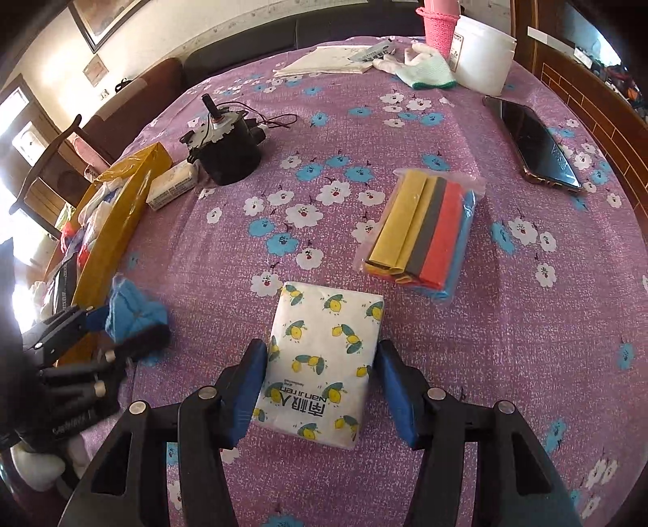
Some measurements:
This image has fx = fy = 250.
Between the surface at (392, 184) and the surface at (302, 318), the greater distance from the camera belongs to the surface at (392, 184).
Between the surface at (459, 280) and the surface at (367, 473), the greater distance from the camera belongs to the surface at (459, 280).
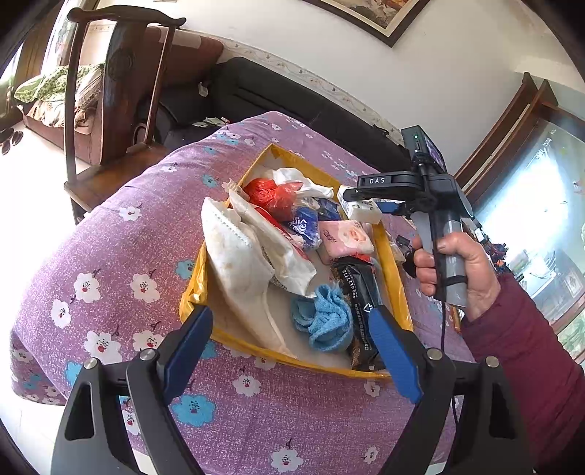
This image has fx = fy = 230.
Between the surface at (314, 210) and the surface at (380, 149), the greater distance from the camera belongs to the surface at (380, 149).
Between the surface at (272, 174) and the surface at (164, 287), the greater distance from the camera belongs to the surface at (272, 174).
